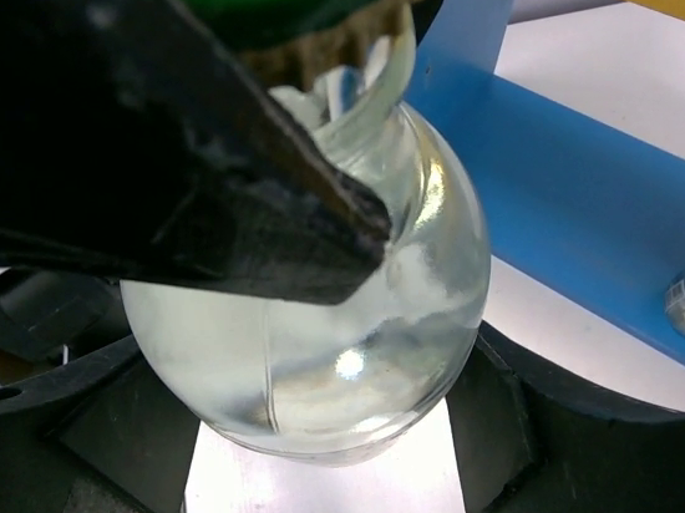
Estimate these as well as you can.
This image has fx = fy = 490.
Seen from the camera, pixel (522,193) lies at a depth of 19 in.
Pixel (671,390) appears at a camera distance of 15 in.
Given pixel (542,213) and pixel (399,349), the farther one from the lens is pixel (542,213).
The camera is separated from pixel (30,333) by 12 in.
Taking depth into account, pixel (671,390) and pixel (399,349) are 16 in apart.
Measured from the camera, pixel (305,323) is 3 in away.
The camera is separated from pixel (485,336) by 4 in.
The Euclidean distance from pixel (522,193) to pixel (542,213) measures 1 in.
